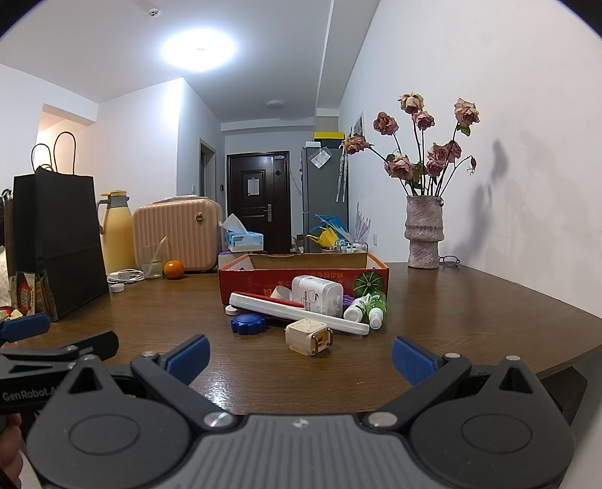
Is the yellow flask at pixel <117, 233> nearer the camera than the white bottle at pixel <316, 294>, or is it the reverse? The white bottle is closest.
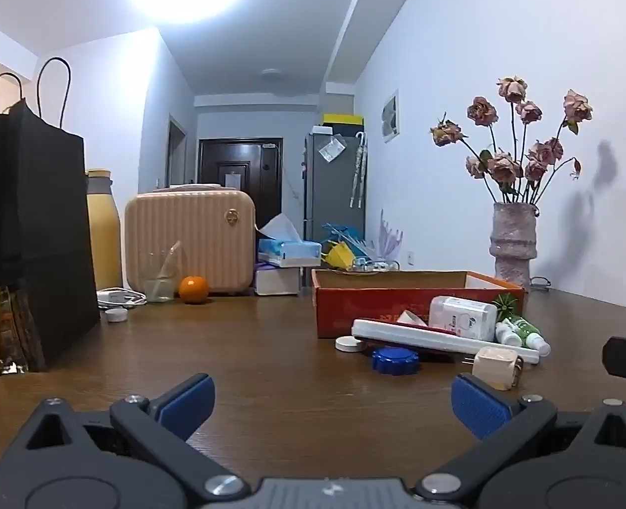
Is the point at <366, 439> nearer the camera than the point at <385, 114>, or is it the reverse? The point at <366, 439> is closest.
